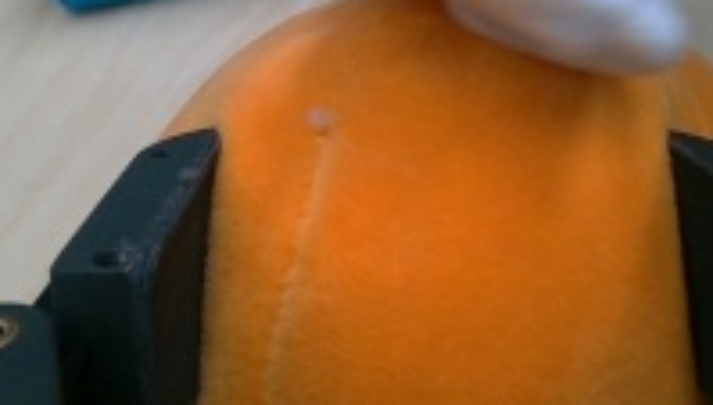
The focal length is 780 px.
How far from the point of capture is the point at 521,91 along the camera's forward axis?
0.280 ft

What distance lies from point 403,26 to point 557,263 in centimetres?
3.2

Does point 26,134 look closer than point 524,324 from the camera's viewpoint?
No

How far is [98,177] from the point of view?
0.870 feet

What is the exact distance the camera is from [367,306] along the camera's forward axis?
3.09 inches

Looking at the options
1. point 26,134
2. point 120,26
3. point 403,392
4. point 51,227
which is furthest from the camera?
point 120,26

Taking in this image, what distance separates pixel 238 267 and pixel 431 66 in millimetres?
31

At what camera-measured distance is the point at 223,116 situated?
9.5 centimetres

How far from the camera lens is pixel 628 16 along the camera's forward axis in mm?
85

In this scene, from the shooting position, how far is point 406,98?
0.284 feet

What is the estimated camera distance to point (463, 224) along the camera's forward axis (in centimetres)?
8.1

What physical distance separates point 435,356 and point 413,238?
1.2 centimetres

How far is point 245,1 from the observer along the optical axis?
1.014 feet

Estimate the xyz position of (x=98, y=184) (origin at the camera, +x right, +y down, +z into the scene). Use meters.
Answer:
(-0.087, -0.006, 0.263)

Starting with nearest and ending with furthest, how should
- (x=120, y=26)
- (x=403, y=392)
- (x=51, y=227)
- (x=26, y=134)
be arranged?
(x=403, y=392) < (x=51, y=227) < (x=26, y=134) < (x=120, y=26)

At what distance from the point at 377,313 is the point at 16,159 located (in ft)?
0.787

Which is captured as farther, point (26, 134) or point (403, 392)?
point (26, 134)

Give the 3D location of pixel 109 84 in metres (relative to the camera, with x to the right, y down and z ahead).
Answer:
(-0.094, -0.045, 0.296)

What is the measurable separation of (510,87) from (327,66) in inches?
0.84

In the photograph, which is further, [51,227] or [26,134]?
[26,134]

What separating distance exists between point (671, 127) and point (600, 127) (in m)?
0.015

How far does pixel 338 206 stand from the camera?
0.083 m

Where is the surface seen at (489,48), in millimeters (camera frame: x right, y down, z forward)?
(15, -17, 87)
